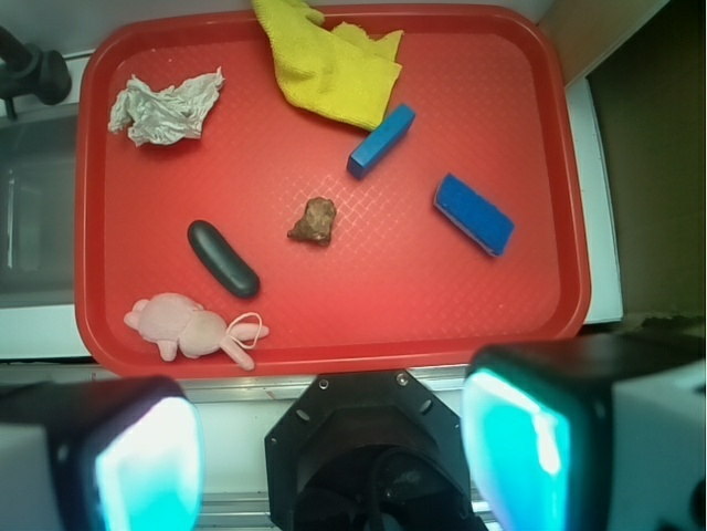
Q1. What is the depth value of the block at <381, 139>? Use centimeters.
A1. 29.4 cm

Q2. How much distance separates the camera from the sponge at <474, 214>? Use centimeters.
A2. 30.2 cm

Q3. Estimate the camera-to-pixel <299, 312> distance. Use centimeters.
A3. 30.4 cm

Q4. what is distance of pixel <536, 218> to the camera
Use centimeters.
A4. 31.7 cm

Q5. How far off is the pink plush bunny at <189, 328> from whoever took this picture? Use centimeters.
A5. 27.5 cm

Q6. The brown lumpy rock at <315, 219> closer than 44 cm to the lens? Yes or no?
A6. yes

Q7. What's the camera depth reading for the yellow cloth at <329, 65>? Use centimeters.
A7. 30.1 cm

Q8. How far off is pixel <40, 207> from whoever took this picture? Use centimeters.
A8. 32.3 cm

